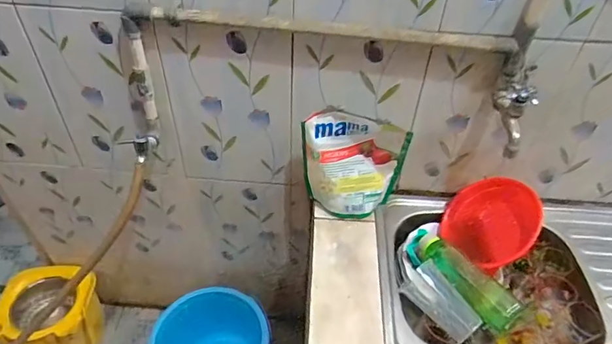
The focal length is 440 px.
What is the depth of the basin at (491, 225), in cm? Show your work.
Endpoints: (522, 182), (466, 257)
Actual size ~ 20.0 cm
Size in the image = sqrt((522 - 466)**2 + (257 - 182)**2) = 94 px
Distance = focal length * actual size / size in the image = 440 * 20.0 / 94 = 93.6 cm
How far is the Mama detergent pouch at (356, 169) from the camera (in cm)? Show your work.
Endpoints: (301, 135), (412, 135)
Actual size ~ 22.4 cm
Size in the image = 412 - 301 = 111 px
Distance = focal length * actual size / size in the image = 440 * 22.4 / 111 = 88.8 cm
